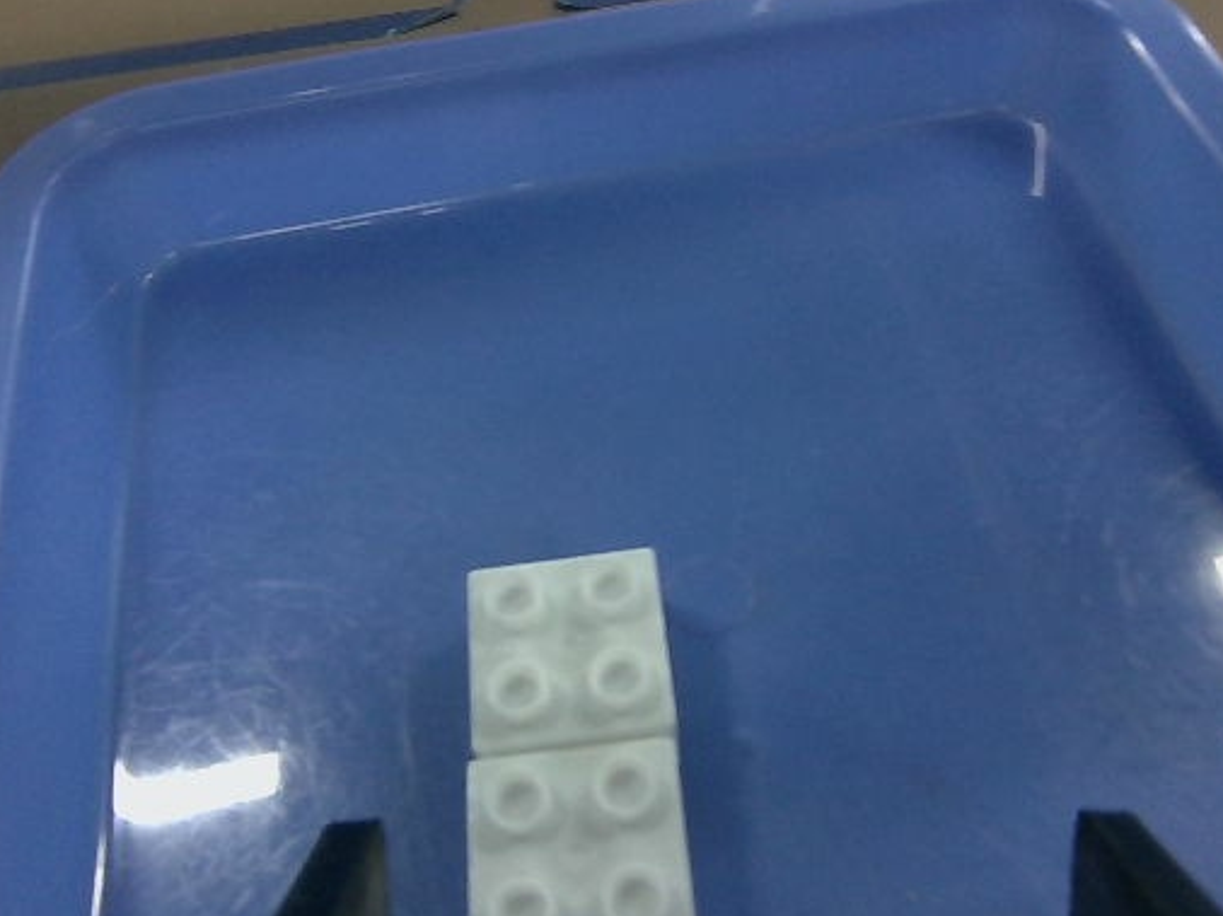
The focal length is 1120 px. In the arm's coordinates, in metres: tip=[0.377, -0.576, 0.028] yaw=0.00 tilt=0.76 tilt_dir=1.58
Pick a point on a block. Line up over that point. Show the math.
Block: at (578, 849)
Going straight down, the gripper lands at: (719, 892)
Gap right in the image ≈ -0.021 m
Gap up in the image ≈ 0.002 m
Image right, in the arm's axes = (cos(yaw), sin(yaw)) = (cos(0.00), sin(0.00)) = (1.000, 0.000)
Image up, in the arm's axes = (-sin(yaw), cos(yaw)) = (0.000, 1.000)
Move = gap right × image right + gap up × image up = -0.021 × (1.000, 0.000) + 0.002 × (0.000, 1.000) = (-0.021, 0.002) m
Goal = tip + move = (0.377, -0.576) + (-0.021, 0.002) = (0.356, -0.574) m
Distance to move = √((-0.021)² + 0.002²) = 0.021 m
Lined up before moving (within 0.02 m)? 0.021 ≥ 0.02, so no
